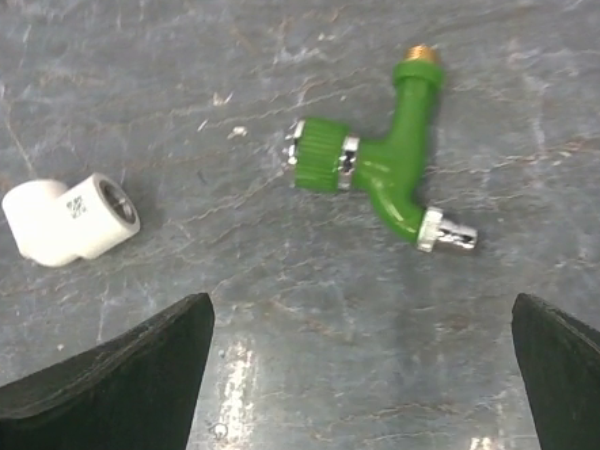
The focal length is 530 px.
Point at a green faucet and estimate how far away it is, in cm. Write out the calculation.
Position in the image: (330, 157)
Edges: (294, 179), (427, 151)
Span in the image = sqrt((427 - 294)**2 + (179 - 151)**2) = 136 px
True span ~ 7.0 cm
Depth = focal length * true span / span in the image = 530 * 7.0 / 136 = 27.3 cm
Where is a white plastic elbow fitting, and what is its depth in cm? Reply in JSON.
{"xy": [61, 224], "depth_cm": 26.8}
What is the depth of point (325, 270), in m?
0.285
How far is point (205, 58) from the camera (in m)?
0.321
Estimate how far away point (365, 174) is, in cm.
26.6
